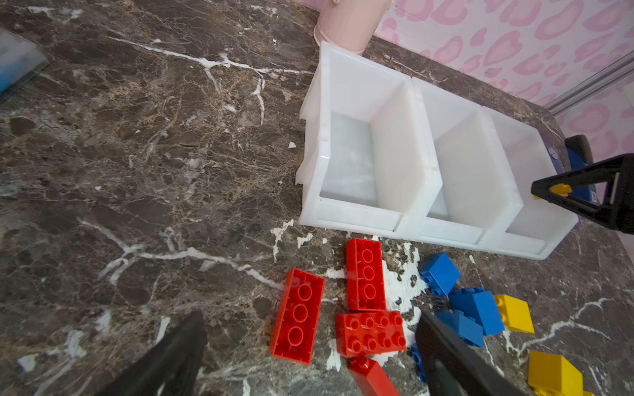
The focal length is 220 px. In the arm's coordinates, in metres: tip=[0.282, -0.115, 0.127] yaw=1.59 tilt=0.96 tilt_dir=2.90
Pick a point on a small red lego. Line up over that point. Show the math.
Small red lego: at (368, 332)
Where the gripper would land: (259, 320)
Error right in the image ~ 0.099 m
Error up in the image ~ -0.011 m
Image right, in the arm's axes = (cos(yaw), sin(yaw)) = (cos(1.59), sin(1.59)) = (-0.019, 1.000)
Image up, in the arm's axes = (-sin(yaw), cos(yaw)) = (-1.000, -0.019)
Move = error right * image right + error up * image up = 0.099 * (-0.019, 1.000) + (-0.011) * (-1.000, -0.019) = (0.009, 0.099) m
New position = tip + move = (0.282, -0.115) + (0.009, 0.099) = (0.291, -0.016) m
Length of the move = sqrt(0.009**2 + 0.099**2) = 0.099 m
Lined up before moving (within 0.02 m)? 0.099 >= 0.02, so no
